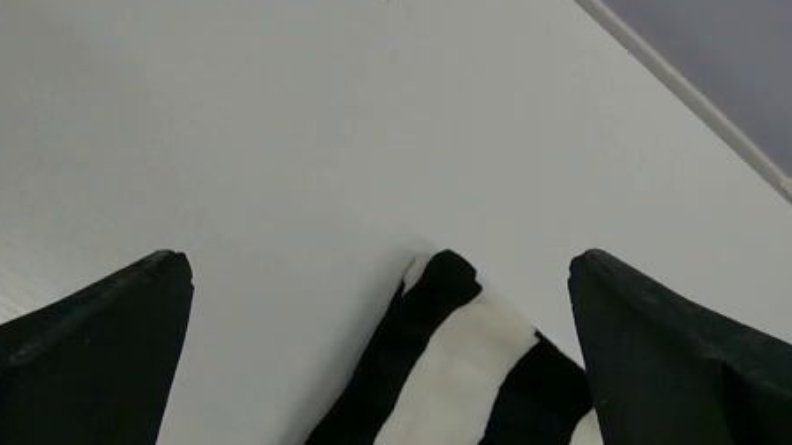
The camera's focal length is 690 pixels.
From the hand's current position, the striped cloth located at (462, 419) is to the right.
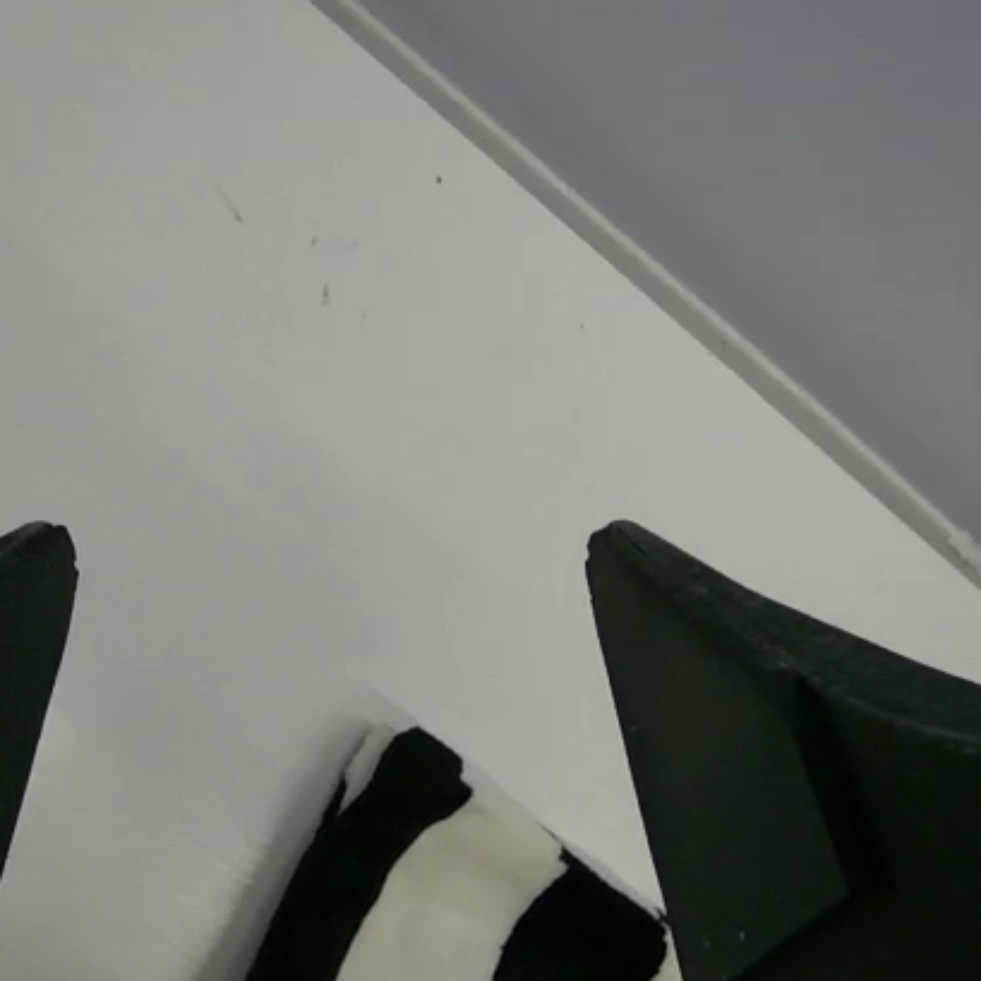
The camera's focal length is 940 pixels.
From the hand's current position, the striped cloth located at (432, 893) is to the right.
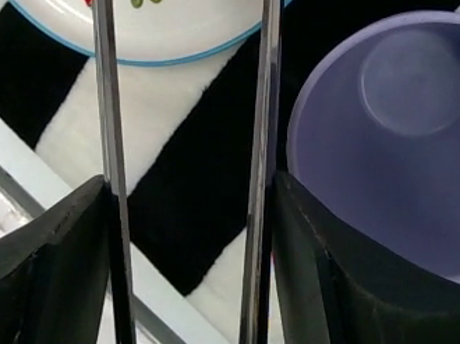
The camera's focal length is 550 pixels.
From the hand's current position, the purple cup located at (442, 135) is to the right.
